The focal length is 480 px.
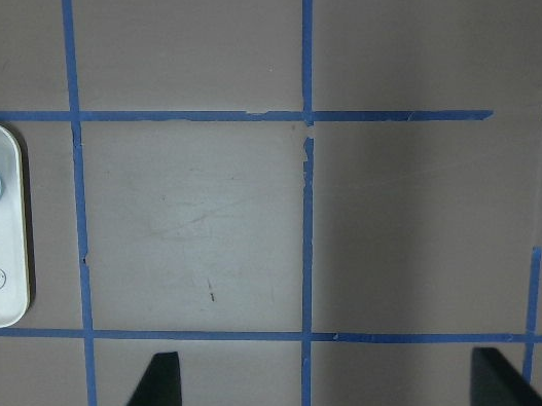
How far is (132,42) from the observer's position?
48.0 cm

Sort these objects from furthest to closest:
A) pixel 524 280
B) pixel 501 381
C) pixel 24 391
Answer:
pixel 24 391 → pixel 524 280 → pixel 501 381

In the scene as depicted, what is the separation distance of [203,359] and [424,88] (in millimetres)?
374

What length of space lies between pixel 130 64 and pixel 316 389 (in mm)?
402

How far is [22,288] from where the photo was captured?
53.1cm

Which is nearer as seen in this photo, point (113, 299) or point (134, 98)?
point (134, 98)

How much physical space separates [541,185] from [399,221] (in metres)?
0.149

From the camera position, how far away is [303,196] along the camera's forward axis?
0.498 meters

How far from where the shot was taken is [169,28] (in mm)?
475

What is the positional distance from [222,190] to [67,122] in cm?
17.5

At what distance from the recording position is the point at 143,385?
0.415ft

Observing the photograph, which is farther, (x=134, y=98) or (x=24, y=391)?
(x=24, y=391)

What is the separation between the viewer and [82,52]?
485 mm

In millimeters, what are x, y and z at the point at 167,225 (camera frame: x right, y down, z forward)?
(-111, 24, 513)

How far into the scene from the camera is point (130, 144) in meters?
0.499

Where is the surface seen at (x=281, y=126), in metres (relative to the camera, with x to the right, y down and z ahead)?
(0.011, -0.078, 0.487)

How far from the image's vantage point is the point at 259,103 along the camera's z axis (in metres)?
0.484

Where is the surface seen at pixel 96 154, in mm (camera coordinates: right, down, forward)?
(-183, -51, 504)

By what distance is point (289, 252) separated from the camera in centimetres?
51.0

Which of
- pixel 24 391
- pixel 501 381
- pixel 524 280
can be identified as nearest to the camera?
pixel 501 381

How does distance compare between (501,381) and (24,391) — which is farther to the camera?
(24,391)

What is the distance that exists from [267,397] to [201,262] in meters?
0.171

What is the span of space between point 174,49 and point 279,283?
26.6 centimetres
